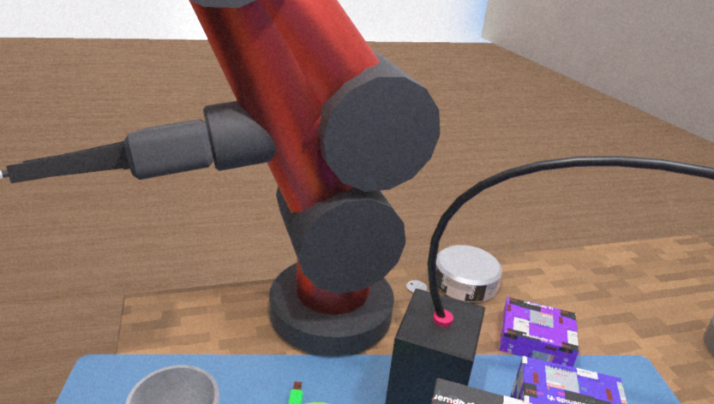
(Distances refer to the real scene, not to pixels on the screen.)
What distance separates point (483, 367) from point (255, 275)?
1338 millimetres

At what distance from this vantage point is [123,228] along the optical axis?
79.37 inches

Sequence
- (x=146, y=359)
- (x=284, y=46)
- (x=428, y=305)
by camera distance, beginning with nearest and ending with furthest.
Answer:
(x=284, y=46) < (x=428, y=305) < (x=146, y=359)

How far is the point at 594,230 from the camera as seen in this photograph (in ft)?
7.42

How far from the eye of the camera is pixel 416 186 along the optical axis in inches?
98.22

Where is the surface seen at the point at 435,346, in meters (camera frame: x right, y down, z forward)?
(0.068, 0.126, 0.470)

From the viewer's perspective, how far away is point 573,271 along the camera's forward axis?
0.75 meters

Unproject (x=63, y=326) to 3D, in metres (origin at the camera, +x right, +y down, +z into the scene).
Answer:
(-0.848, 0.360, 1.554)

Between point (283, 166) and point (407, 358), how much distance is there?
20.6 cm

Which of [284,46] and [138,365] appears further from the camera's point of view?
[138,365]

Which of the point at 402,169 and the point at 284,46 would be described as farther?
the point at 402,169

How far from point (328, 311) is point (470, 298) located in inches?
7.49

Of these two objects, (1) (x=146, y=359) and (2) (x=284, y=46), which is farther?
(1) (x=146, y=359)

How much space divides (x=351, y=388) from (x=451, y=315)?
13.3cm

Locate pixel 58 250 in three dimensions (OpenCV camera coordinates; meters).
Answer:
(-1.034, 0.168, 1.867)

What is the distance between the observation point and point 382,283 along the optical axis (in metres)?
0.64

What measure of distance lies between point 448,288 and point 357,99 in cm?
31.9

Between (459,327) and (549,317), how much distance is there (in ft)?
0.59

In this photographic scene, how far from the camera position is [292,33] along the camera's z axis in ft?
1.39

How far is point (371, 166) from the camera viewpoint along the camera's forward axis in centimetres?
48.4

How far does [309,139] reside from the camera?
0.47 m

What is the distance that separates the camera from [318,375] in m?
0.56

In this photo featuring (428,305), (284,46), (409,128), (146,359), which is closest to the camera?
(284,46)
